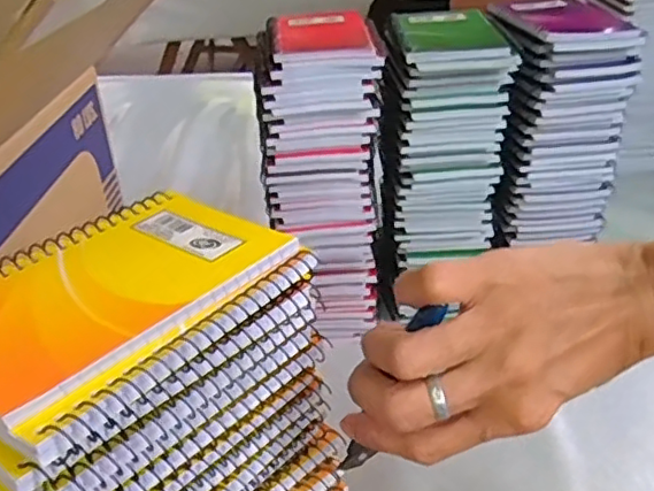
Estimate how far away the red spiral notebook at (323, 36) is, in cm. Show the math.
Endpoints: (268, 34), (375, 33)
Physical span ≈ 9.2 cm
Span in pixels = √((375 − 268)² + (34 − 33)²) = 107 px
Focal length ≈ 670 px
Depth = focal length × physical span / span in pixels = 670 × 9.2 / 107 = 57.6 cm
